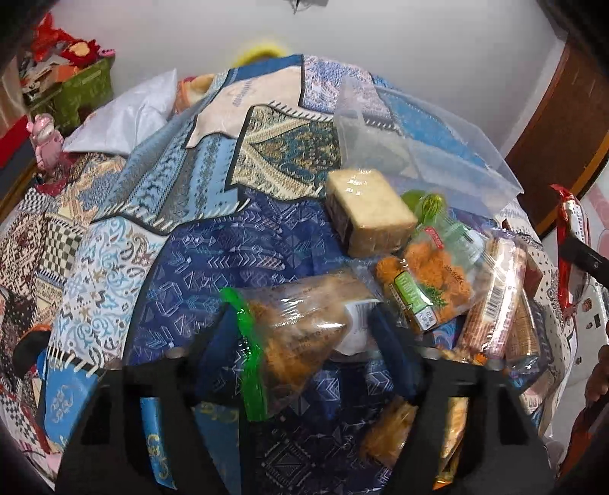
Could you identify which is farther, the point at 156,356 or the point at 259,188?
the point at 259,188

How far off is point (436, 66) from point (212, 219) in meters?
1.629

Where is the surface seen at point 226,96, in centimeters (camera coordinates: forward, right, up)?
(32.3, -13.4, 25.3)

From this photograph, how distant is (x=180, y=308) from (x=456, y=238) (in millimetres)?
222

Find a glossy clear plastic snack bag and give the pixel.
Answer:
(301, 324)

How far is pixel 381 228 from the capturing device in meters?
0.159

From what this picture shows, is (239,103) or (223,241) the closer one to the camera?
(223,241)

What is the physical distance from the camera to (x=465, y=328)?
0.136m

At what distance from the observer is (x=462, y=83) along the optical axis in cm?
103.1

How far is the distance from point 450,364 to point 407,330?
0.083 feet

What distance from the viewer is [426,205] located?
181 mm

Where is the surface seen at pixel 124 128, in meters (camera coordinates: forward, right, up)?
(0.457, -0.518, 0.337)

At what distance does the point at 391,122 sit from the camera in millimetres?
350

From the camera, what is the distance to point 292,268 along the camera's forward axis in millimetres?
173

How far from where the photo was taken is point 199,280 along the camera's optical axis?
15.9 centimetres

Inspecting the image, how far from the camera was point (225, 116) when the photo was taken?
275 mm

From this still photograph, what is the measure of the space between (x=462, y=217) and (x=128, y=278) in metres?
0.354

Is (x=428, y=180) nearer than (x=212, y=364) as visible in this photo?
No
